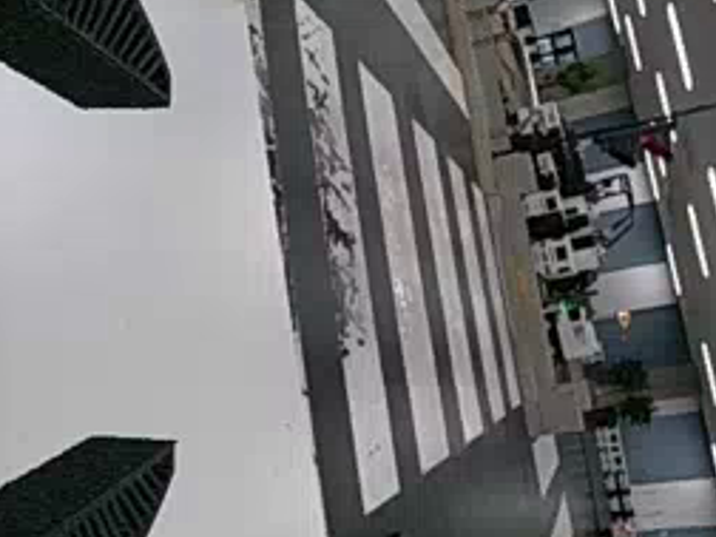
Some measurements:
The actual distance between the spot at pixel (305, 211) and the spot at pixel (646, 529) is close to 14.03 m.
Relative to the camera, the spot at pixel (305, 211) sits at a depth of 2.45 m.
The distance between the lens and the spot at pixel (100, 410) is 0.37 m.
